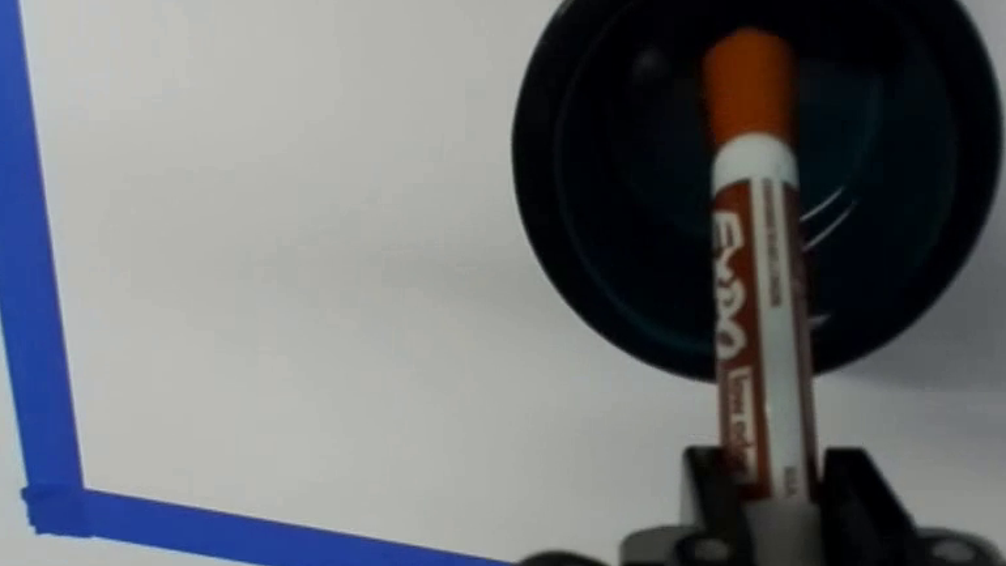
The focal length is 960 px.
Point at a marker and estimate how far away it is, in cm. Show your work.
Pixel: (767, 424)
Edge pixels: (716, 324), (807, 318)
Apparent span = sqrt((807 - 716)^2 + (324 - 318)^2) = 91 px
Physical span ≈ 1.8 cm
Depth = focal length * physical span / apparent span = 960 * 1.8 / 91 = 19.0 cm
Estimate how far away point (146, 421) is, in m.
0.363
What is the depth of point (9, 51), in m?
0.303
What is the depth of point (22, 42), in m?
0.301
